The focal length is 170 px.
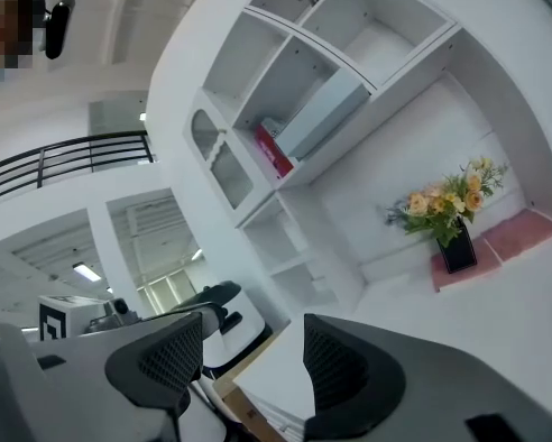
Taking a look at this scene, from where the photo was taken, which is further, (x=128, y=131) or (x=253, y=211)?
(x=128, y=131)

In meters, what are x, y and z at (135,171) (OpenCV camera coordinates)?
(-1.727, -0.649, 1.665)

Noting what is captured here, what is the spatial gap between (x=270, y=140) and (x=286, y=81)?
238 millimetres

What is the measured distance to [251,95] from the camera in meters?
0.529

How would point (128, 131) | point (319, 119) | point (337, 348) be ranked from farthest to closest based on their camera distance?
point (128, 131) → point (319, 119) → point (337, 348)

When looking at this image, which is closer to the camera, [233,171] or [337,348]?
[337,348]

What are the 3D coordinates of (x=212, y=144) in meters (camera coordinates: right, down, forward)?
(-0.283, -0.356, 0.709)

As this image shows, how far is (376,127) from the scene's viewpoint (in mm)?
521

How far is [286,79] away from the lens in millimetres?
529

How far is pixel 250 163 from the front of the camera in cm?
59.9

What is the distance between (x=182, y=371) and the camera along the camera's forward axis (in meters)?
0.063

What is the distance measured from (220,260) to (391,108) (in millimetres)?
1562

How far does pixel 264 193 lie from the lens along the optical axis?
0.599 metres

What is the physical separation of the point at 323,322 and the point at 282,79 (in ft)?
2.360

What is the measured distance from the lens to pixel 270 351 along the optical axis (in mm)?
547

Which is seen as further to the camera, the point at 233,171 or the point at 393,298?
the point at 233,171

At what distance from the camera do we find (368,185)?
611mm

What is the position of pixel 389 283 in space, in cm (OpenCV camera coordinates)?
(44.4, 23.3, 57.3)

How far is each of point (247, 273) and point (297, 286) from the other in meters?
0.587

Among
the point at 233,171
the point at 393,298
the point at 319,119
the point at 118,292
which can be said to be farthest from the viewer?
the point at 118,292

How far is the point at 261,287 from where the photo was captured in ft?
3.954

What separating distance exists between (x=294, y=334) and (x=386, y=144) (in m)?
0.793

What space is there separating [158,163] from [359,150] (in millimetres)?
2369
